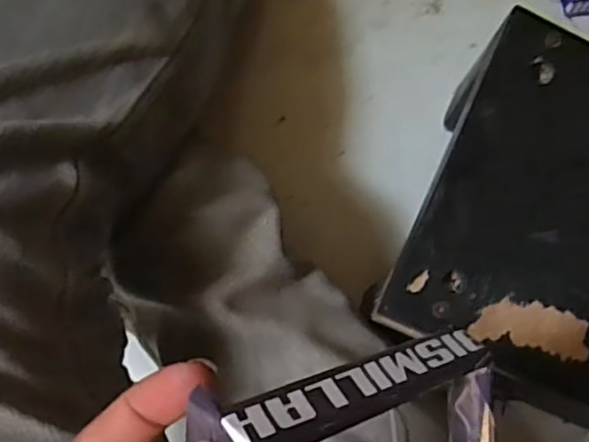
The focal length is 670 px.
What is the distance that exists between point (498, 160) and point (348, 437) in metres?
0.184

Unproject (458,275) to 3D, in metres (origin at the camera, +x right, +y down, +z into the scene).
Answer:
(0.096, 0.032, 0.383)

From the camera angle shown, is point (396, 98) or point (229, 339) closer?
point (229, 339)

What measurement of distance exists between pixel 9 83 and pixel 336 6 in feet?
0.962

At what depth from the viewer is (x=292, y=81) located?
1.769ft

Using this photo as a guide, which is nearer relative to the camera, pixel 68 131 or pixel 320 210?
pixel 68 131

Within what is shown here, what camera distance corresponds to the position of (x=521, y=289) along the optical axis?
0.381 metres

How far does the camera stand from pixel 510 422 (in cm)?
48.8

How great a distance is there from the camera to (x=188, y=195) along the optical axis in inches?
15.61

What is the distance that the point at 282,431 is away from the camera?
0.562 feet

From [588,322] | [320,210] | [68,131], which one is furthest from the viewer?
[320,210]

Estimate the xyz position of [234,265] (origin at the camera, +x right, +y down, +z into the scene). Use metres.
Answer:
(-0.033, 0.026, 0.384)

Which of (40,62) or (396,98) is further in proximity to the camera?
(396,98)

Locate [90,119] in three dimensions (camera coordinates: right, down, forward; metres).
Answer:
(-0.099, -0.048, 0.352)

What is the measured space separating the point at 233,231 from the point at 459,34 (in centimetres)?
27.4

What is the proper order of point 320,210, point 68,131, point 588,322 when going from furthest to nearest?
point 320,210 → point 588,322 → point 68,131

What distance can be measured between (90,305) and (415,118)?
30.0 centimetres

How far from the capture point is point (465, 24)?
550mm

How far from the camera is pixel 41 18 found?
366mm

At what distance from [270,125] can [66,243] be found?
24.5 cm

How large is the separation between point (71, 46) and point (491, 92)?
231mm

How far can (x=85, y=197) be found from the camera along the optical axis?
33.0 cm

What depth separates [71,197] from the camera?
32.3cm
